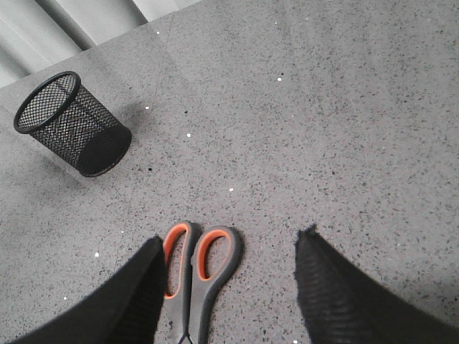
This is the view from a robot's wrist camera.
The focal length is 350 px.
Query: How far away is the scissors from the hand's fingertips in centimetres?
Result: Measured at the fingertips, my distance to the scissors is 18.0cm.
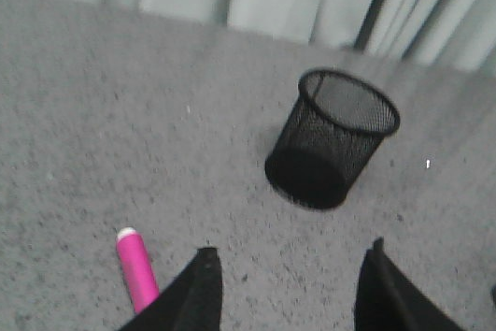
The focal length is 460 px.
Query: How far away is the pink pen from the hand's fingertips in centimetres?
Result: Measured at the fingertips, my distance to the pink pen is 19.1cm.
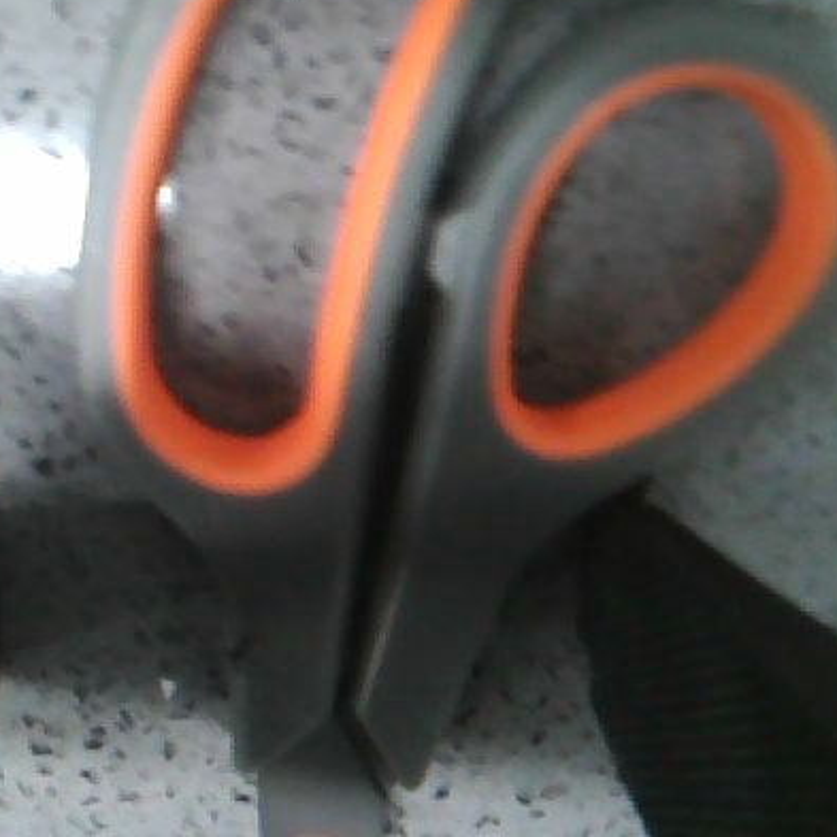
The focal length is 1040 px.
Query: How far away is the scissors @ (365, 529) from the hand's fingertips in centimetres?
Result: Measured at the fingertips, my distance to the scissors is 1.0cm.
